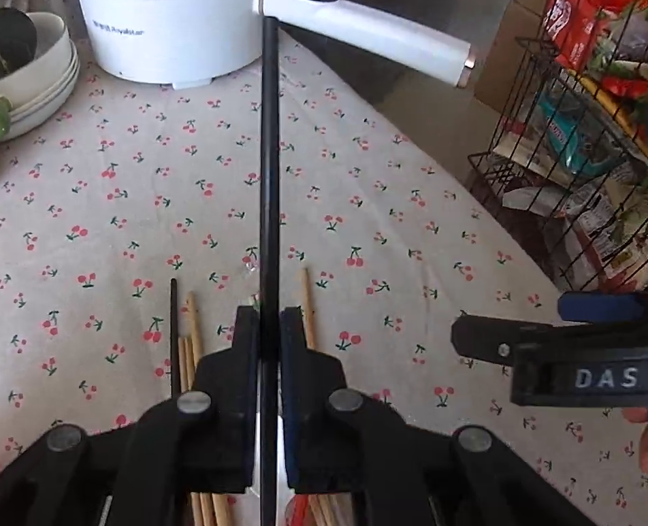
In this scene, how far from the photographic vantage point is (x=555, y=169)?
1.332 ft

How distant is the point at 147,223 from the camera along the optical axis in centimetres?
29.5

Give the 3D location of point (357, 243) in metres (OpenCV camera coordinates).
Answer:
(0.025, -0.014, 0.314)

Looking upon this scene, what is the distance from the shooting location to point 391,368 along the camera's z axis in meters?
0.263

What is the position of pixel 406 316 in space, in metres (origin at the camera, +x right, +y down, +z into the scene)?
(0.058, 0.037, 0.287)

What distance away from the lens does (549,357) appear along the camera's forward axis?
0.376 feet

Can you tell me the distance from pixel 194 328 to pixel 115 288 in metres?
0.066

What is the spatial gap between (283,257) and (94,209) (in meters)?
0.154

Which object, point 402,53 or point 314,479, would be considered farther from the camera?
point 402,53

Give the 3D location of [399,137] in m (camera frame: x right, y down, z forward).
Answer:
(0.076, -0.121, 0.392)

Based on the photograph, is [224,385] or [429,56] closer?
[224,385]

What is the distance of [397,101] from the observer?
36.48 inches

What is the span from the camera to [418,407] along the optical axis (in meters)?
0.250

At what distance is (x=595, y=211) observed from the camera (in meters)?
0.376

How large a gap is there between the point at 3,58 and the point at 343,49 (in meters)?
0.500

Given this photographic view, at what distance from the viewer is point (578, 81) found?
1.108 feet

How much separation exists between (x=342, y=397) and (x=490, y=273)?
26.5 cm

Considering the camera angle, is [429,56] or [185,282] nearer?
[185,282]

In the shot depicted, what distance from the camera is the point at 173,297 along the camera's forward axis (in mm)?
265

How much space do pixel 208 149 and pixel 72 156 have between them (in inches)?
4.97

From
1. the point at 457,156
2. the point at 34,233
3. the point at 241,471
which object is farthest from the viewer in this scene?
the point at 457,156

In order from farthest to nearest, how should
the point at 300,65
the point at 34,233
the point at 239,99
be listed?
the point at 300,65
the point at 239,99
the point at 34,233

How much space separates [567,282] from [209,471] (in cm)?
47.7
